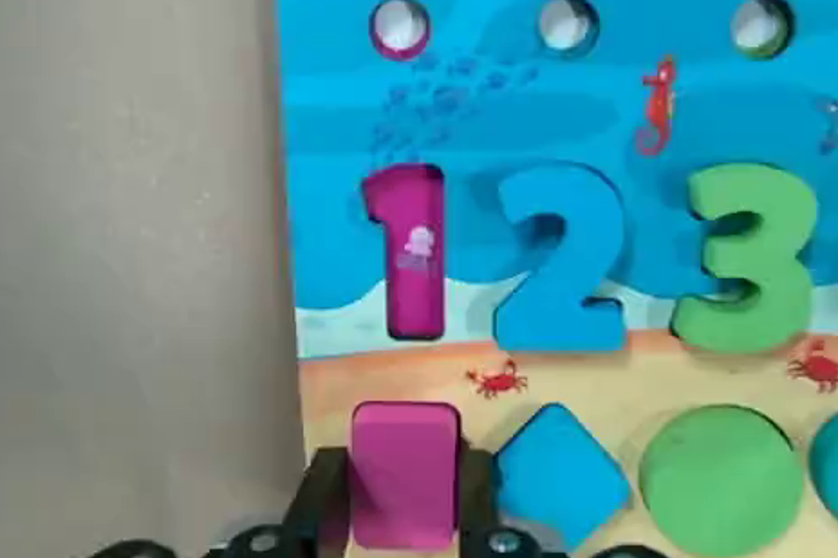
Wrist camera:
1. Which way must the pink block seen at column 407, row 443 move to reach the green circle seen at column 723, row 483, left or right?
Right
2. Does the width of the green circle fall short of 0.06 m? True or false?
True
